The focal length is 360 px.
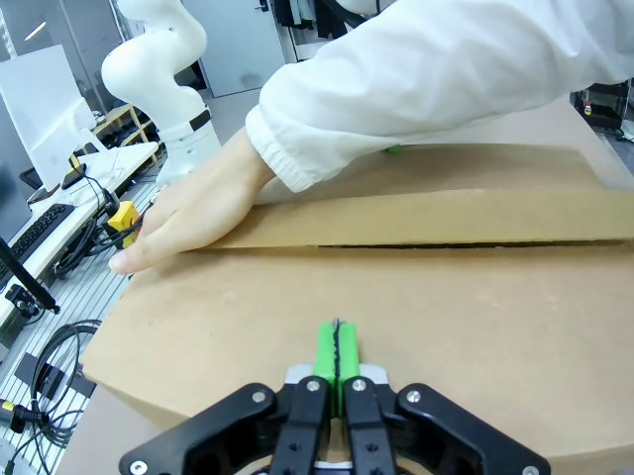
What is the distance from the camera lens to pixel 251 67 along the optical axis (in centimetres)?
338.7

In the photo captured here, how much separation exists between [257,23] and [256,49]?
0.29 metres

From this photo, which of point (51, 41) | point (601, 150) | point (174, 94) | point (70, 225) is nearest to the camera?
point (601, 150)

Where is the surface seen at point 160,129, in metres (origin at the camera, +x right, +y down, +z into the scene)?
(-0.282, -0.228, 0.627)

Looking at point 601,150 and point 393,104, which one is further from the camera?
point 601,150

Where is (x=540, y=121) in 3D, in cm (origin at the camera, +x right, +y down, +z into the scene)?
(33.2, -18.2, 41.9)

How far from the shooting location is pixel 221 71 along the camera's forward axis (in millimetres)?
3421

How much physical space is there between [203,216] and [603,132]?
242.2cm

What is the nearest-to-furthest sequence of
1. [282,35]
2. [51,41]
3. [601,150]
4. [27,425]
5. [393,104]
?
[393,104]
[601,150]
[27,425]
[51,41]
[282,35]

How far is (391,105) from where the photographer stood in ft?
0.64

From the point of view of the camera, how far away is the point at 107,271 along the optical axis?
0.68 m

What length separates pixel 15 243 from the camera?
0.74 metres

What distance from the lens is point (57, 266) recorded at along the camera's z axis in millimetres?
700

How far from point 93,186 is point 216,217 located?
823 mm

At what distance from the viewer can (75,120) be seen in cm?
82.0

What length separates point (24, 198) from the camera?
2.757ft

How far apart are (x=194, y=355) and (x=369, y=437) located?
0.11m

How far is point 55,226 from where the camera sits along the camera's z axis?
0.76 meters

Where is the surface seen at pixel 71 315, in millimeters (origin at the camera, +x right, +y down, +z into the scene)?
(-480, 136, 613)

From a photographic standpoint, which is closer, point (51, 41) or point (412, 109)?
point (412, 109)

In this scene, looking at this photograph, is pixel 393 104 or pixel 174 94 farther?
pixel 174 94

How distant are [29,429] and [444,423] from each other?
2.108 feet

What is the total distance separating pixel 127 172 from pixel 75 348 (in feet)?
1.63
